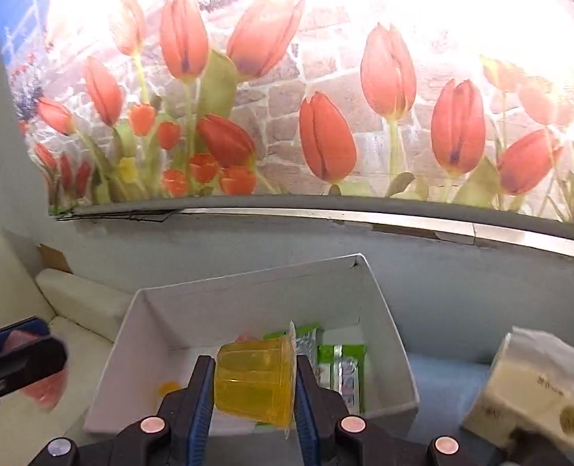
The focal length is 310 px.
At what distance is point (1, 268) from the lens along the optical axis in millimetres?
788

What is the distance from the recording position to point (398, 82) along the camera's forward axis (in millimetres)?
276

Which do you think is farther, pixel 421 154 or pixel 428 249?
pixel 428 249

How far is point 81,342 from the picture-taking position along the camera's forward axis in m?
0.821

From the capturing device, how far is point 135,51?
0.364 metres

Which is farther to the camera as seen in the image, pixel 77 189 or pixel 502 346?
pixel 77 189

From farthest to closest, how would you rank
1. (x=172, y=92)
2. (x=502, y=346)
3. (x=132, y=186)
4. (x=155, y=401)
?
1. (x=132, y=186)
2. (x=172, y=92)
3. (x=155, y=401)
4. (x=502, y=346)

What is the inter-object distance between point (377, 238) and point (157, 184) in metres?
0.337

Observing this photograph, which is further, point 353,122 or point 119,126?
point 119,126

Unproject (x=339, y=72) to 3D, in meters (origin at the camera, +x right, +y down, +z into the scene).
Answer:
(0.058, -0.169, 0.295)

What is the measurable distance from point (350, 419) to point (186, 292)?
33.3cm

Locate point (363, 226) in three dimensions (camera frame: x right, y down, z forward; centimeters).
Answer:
(10.4, -1.1, 41.9)

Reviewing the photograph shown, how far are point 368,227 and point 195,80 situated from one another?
0.297 metres

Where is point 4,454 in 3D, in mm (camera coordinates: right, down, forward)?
(-769, 575, 421)

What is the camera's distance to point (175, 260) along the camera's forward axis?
627 millimetres

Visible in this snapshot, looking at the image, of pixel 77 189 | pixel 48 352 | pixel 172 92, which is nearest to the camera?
pixel 48 352

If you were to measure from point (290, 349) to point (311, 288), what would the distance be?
0.879 feet

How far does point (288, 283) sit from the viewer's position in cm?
37.7

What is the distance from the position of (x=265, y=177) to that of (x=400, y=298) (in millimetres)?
255

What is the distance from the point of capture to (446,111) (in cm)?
26.9

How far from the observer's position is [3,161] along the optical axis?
30.75 inches

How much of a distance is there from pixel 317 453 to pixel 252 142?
35.4 cm

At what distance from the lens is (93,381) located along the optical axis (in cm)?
68.4
